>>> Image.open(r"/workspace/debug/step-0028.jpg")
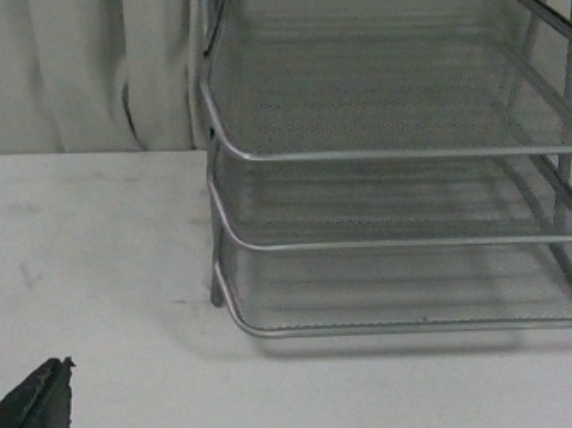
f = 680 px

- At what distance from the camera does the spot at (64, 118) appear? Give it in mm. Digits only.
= 703
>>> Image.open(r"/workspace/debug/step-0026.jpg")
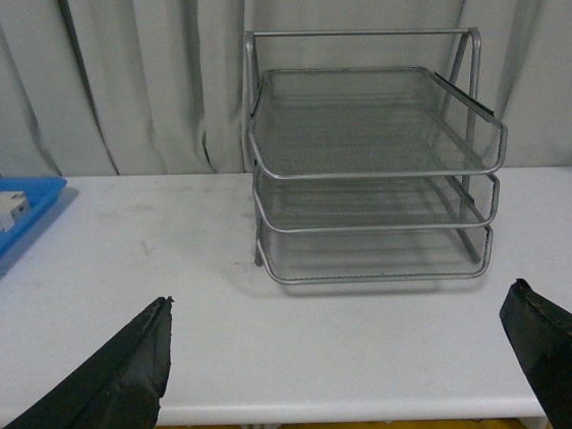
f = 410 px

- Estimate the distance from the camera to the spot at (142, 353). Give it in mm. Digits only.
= 82
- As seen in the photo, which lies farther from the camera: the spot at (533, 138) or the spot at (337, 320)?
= spot at (533, 138)
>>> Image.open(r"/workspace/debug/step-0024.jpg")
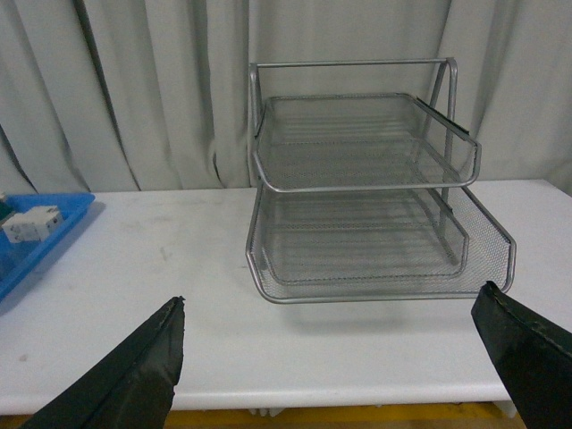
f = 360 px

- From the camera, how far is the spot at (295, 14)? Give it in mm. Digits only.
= 585
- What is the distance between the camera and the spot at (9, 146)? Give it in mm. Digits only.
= 698
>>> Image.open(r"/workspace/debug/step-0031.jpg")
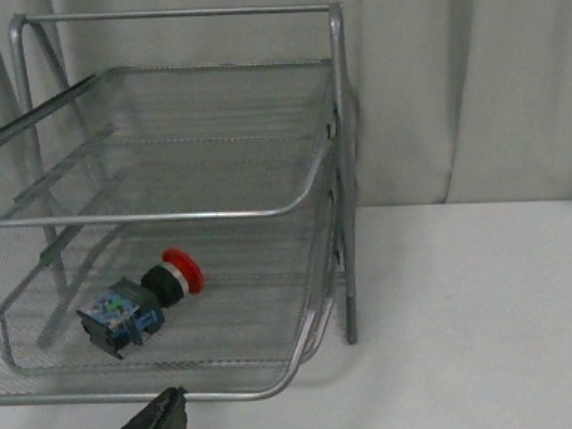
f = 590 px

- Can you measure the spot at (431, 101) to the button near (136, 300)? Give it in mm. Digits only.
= 441
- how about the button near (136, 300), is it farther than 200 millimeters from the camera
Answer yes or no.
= Yes.
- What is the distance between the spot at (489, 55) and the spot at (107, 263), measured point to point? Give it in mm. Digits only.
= 477
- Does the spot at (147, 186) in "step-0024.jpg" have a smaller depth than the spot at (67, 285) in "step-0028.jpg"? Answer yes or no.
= No.
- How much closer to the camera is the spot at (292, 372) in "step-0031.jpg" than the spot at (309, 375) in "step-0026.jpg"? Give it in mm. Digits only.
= 56
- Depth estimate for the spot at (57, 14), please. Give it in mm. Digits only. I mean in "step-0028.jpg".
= 636
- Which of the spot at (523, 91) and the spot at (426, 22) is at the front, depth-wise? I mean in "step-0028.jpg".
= spot at (523, 91)
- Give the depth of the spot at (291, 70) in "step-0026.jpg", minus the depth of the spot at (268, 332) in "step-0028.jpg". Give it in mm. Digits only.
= 184
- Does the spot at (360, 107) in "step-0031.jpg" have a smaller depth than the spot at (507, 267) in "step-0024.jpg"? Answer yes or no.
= No.
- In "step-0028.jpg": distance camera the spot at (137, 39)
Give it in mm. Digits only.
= 648
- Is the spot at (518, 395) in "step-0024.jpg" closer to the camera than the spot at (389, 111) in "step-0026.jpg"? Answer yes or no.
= Yes.
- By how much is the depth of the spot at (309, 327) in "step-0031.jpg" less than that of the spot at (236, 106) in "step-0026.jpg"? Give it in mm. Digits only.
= 297
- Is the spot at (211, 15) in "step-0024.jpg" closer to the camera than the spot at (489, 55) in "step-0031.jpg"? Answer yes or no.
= Yes.
